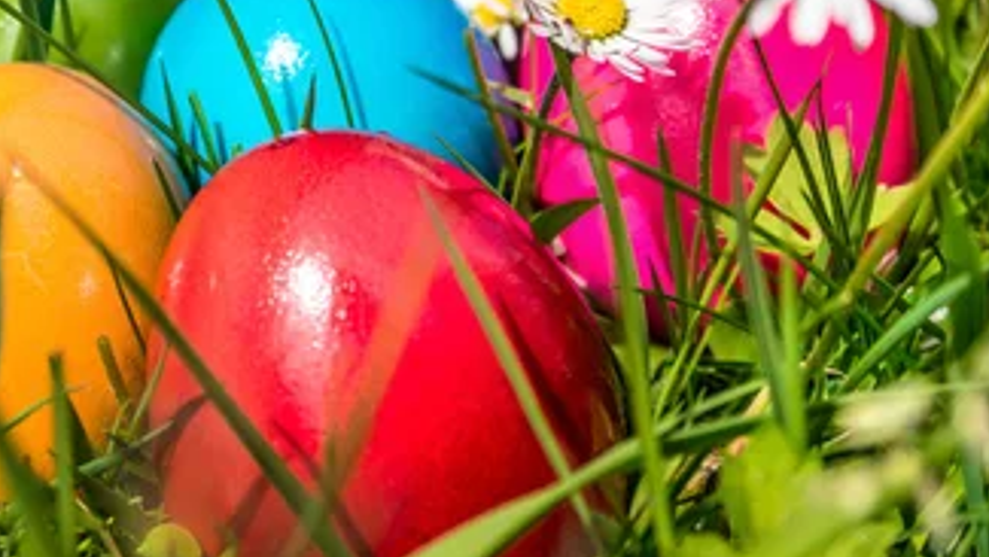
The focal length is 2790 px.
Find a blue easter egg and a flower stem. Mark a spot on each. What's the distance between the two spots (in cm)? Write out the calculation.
Blue easter egg: pixel (324, 47), depth ≈ 33.2 cm
Flower stem: pixel (628, 311), depth ≈ 27.5 cm
Gap across the image ≈ 4.0 cm
Depth gap = 33.2 - 27.5 = 5.7 cm
Distance = sqrt(gap across the image^2 + depth gap^2) = sqrt(4.0^2 + 5.7^2) = 7.0 cm
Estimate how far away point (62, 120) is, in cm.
30.4
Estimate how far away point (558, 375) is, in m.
0.283
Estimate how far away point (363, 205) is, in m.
0.285
